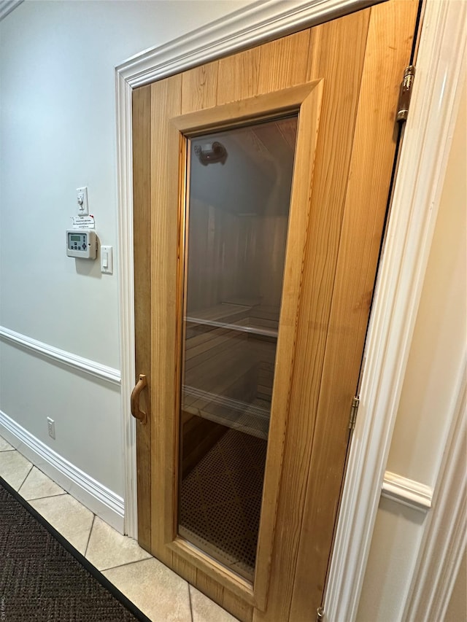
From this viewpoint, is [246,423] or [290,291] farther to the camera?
[246,423]

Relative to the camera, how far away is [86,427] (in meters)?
1.47

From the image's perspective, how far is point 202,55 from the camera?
0.83m

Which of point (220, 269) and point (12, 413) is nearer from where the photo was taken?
point (220, 269)

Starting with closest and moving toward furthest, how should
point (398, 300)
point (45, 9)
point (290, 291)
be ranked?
point (398, 300), point (290, 291), point (45, 9)

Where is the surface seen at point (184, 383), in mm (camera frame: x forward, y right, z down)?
(1128, -211, 310)

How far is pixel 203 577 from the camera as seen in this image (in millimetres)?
1160

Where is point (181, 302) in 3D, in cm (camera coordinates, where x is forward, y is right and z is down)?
(103, -21, -3)

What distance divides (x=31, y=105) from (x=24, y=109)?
0.26ft

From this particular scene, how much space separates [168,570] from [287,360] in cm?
126

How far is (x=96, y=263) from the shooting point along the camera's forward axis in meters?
1.23

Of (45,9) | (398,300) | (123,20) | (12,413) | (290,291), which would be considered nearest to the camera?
(398,300)

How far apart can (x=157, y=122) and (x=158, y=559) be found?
1929 millimetres

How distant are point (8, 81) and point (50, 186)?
0.71 metres

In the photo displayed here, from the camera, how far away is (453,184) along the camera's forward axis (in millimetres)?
608

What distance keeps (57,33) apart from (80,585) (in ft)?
8.15

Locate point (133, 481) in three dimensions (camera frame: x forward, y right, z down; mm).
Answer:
(1293, -493, 839)

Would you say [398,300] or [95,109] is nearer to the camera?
[398,300]

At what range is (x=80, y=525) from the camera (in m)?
1.44

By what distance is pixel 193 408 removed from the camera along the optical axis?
1.23 metres

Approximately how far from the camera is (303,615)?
0.93 metres

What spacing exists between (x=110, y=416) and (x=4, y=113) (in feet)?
5.96

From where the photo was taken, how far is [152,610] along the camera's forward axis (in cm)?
109
